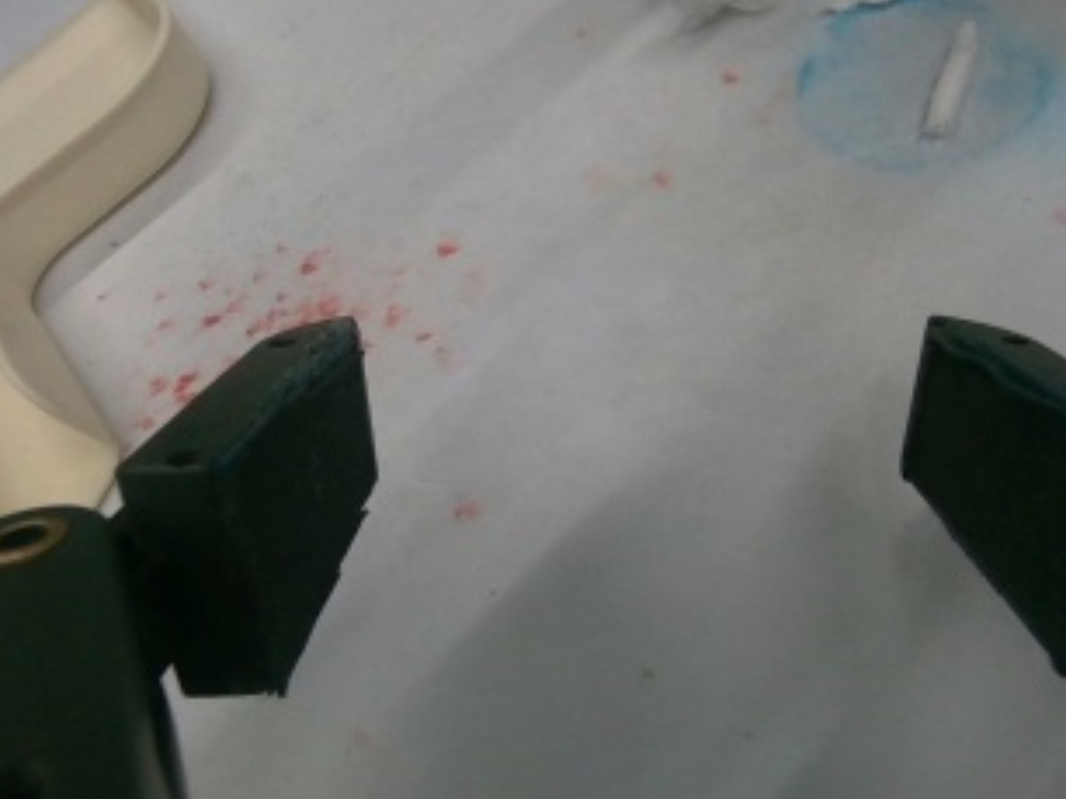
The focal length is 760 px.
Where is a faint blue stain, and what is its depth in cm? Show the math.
Position in the image: (869, 74)
Opposite edges: (800, 83), (1053, 83)
Size in pixels = 1053 − 800 = 253 px
Physical size ≈ 4.5 cm
Distance from the camera = focal length × physical size / size in pixels = 760 × 4.5 / 253 = 13.5 cm
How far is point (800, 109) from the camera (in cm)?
14.8
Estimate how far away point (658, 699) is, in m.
0.106
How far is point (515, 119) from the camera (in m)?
0.168
